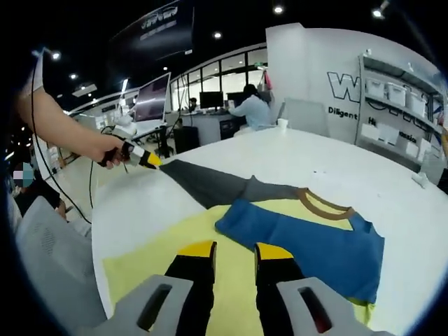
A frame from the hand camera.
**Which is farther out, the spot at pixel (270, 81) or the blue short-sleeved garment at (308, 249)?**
the spot at pixel (270, 81)

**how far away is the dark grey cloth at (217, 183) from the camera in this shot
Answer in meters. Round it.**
0.37 m

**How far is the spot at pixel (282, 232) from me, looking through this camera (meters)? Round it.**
0.22 m

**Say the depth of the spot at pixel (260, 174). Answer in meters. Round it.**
0.41 m

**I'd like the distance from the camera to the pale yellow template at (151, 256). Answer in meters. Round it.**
0.18 m

